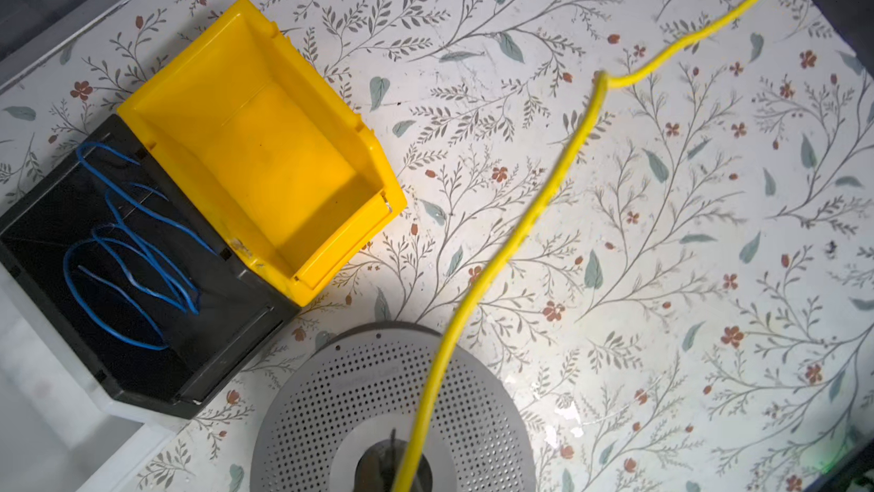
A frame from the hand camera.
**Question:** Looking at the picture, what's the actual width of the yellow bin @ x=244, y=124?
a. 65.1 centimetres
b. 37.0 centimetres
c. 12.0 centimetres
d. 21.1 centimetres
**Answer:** c

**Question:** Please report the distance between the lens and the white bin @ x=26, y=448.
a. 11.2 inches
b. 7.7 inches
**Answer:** a

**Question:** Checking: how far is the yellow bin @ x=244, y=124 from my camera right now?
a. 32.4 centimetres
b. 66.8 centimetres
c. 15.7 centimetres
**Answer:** a

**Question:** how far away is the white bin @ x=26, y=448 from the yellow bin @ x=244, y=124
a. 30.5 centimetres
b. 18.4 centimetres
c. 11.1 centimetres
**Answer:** a

